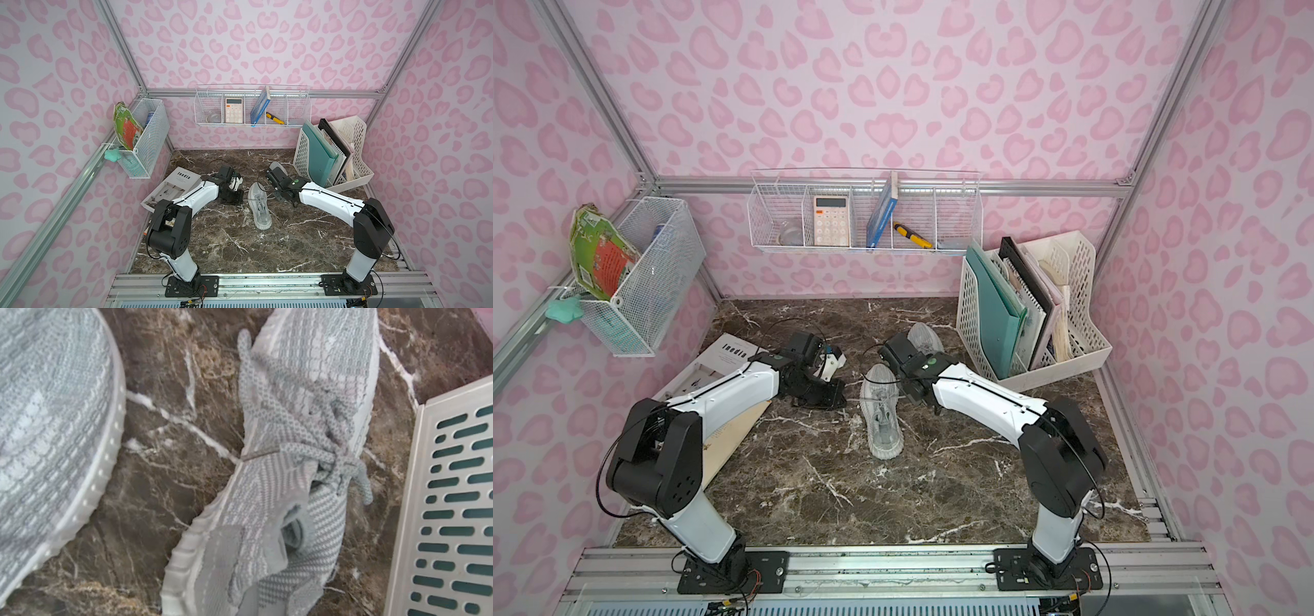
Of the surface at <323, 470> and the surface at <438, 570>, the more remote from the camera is the surface at <438, 570>.
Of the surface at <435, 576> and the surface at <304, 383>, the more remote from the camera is the surface at <435, 576>.
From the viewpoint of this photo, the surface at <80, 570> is 179 millimetres away.
